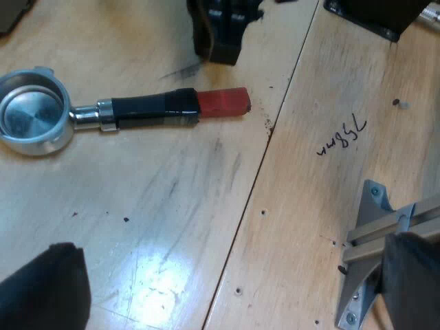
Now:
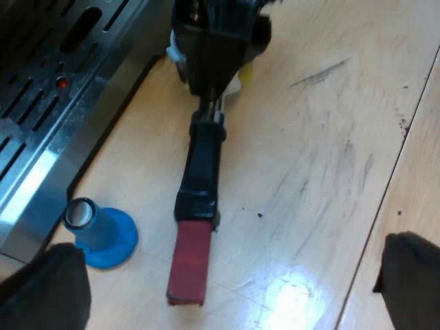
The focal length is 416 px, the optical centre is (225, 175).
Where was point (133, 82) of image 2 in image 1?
out of view
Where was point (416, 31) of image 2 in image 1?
[282, 31]
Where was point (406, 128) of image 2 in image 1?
[271, 129]
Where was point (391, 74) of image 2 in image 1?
[258, 73]
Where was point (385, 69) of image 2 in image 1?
[253, 68]
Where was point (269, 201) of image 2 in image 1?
[136, 203]
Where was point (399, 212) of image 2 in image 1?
[263, 212]
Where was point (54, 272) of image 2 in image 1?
on the gripper
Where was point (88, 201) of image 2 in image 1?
out of view
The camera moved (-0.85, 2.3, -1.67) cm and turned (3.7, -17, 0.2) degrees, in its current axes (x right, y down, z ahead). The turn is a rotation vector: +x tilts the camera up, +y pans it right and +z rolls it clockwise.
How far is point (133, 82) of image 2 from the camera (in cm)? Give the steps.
Same point in image 1: out of view, so can't triangulate
Estimated depth ≈ 38.7 cm
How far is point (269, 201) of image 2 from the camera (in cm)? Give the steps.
Same point in image 1: (136, 203)
Lens distortion: small
With the camera's turn undone = (136, 203) rotated by (-3.7, 17, -0.2) degrees = (261, 230)
Shift in y = 230 − 201 = 29 px
Pixels from centre = 230 − 175 = 55 px
Depth = (focal length × move down − pixels from centre × move ahead) / shift = (416 × 2.3 − 55 × (-1.67)) / 29 = (956.8 − (-91.85)) / 29 = 1048.65 / 29 = 36.2 cm
